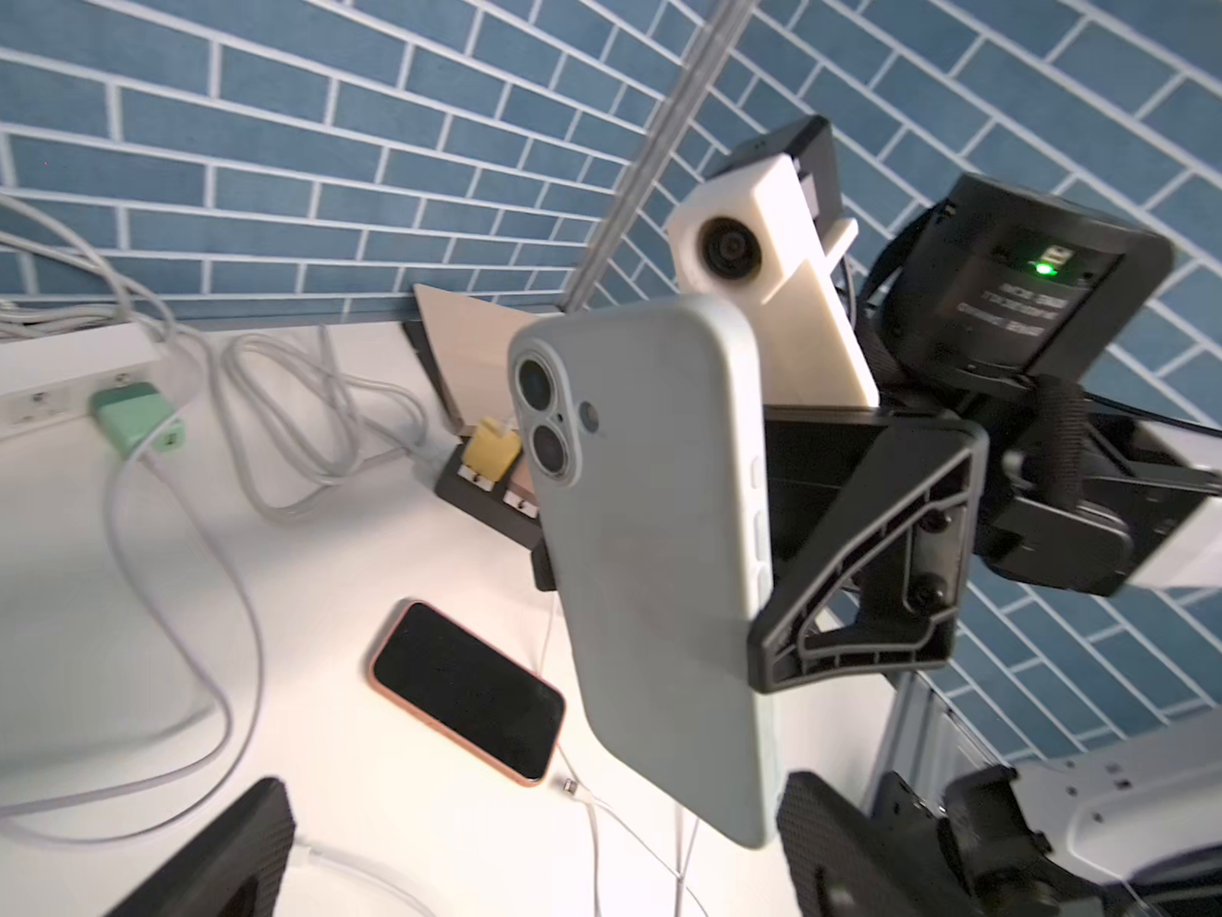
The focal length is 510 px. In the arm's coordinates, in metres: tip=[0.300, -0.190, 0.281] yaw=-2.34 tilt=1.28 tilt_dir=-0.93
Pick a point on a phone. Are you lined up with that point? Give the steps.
Phone: pixel (438, 670)
Spot straight below the gripper: below the picture
Offset right in the picture ≈ 0.050 m
Offset up in the picture ≈ 0.146 m
Picture right, in the arm's axes = (cos(yaw), sin(yaw)) = (cos(-2.34), sin(-2.34)) = (-0.696, -0.718)
Picture up, in the arm's axes = (-sin(yaw), cos(yaw)) = (0.718, -0.696)
Move = offset right × picture right + offset up × picture up = 0.050 × (-0.696, -0.718) + 0.146 × (0.718, -0.696) = (0.070, -0.138) m
Goal = tip + move = (0.300, -0.190) + (0.070, -0.138) = (0.370, -0.328) m
Distance to move = √(0.070² + (-0.138)²) = 0.155 m
Lined up (within 0.02 m)? 0.155 ≥ 0.02, so no
